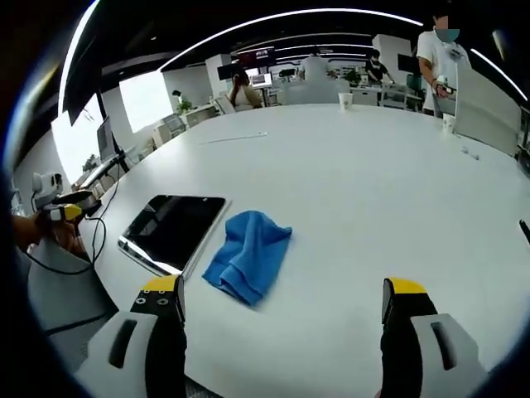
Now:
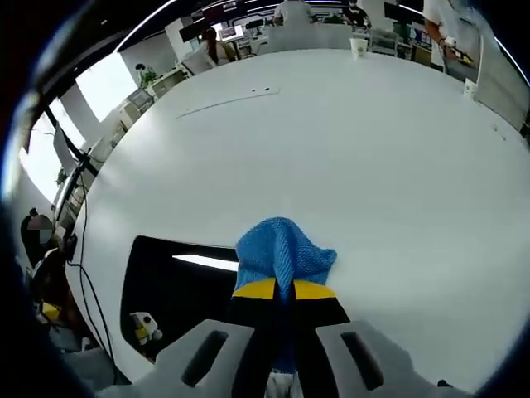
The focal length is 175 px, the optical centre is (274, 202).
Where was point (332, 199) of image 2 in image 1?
[255, 182]
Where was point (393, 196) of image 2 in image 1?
[292, 183]
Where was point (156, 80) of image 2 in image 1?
[191, 110]
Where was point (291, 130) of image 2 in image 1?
[255, 155]
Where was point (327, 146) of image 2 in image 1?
[268, 162]
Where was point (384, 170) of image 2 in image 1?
[295, 172]
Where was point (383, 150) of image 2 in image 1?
[303, 163]
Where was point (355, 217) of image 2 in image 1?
[262, 189]
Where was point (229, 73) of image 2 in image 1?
[243, 119]
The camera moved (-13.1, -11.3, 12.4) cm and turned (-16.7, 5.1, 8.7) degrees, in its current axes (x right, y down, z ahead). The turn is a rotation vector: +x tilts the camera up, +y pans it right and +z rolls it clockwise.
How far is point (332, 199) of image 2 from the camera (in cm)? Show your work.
In image 1: (255, 182)
Lens distortion: small
Corrected for the turn = (255, 182) rotated by (16.7, -5.1, -8.7) degrees = (230, 131)
Shift in x = 230 - 332 = -102 px
Pixels from centre = 230 - 274 = -44 px
Depth = (focal length * move right - pixels from centre * move ahead) / shift = (175 * (-13.1) - (-44) * 12.4) / (-102) = (-2292.5 - (-545.6)) / (-102) = -1746.9 / (-102) = 17.1 cm
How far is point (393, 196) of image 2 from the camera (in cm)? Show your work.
In image 1: (292, 183)
Lens distortion: too large to triangulate
Depth: about 15.2 cm
